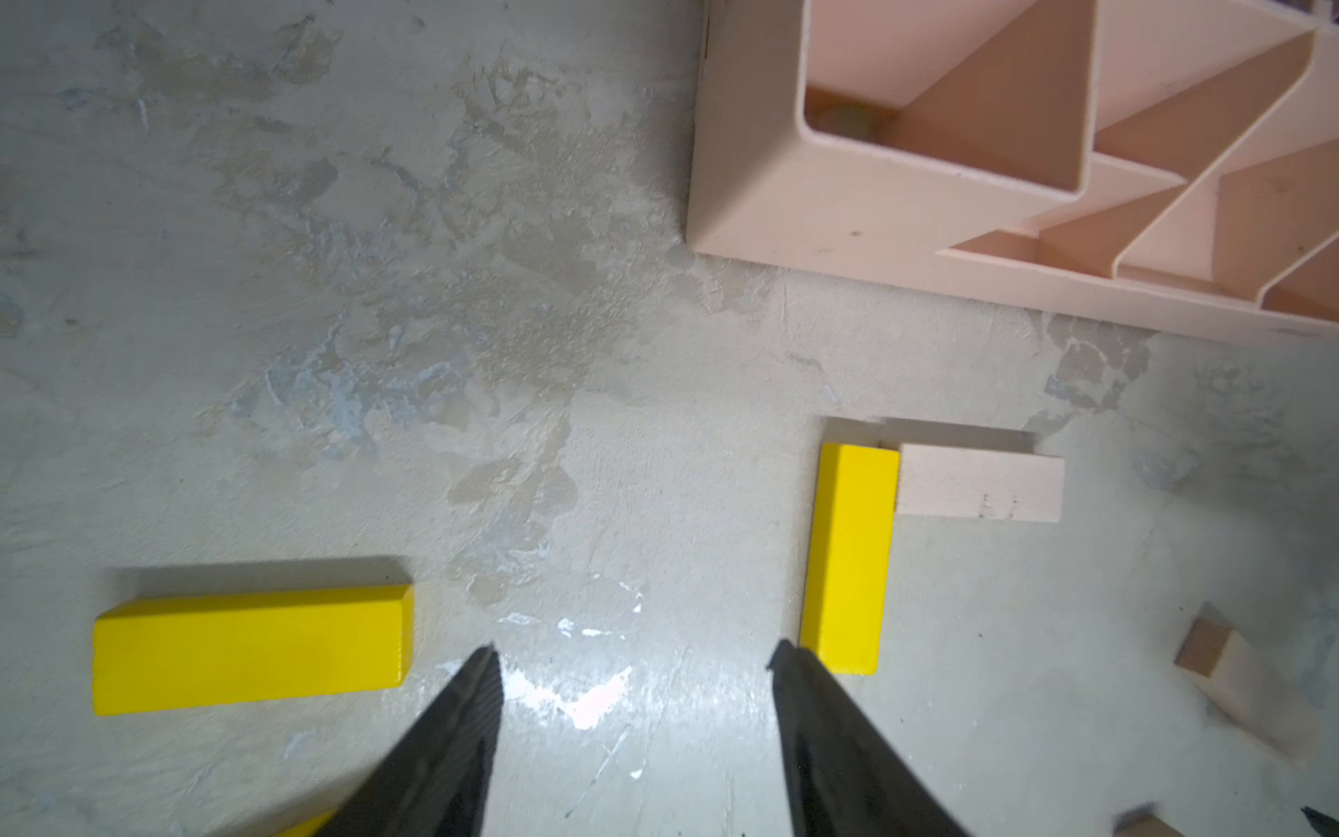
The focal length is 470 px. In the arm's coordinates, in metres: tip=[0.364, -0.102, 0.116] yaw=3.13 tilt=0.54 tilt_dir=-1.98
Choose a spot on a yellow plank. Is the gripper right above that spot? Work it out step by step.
Yellow plank: pixel (253, 646)
Where the gripper would land: (600, 548)
Gap right in the picture ≈ -0.116 m
Gap up in the picture ≈ -0.021 m
Picture right, in the arm's axes = (cos(yaw), sin(yaw)) = (cos(3.13), sin(3.13)) = (-1.000, 0.012)
Picture up, in the arm's axes = (-sin(yaw), cos(yaw)) = (-0.012, -1.000)
Move = gap right × picture right + gap up × picture up = -0.116 × (-1.000, 0.012) + (-0.021) × (-0.012, -1.000) = (0.116, 0.020) m
Target = tip + move = (0.364, -0.102) + (0.116, 0.020) = (0.480, -0.082) m
Length of the move = √(0.116² + 0.020²) = 0.118 m
Lined up (within 0.02 m)? 0.118 ≥ 0.02, so no
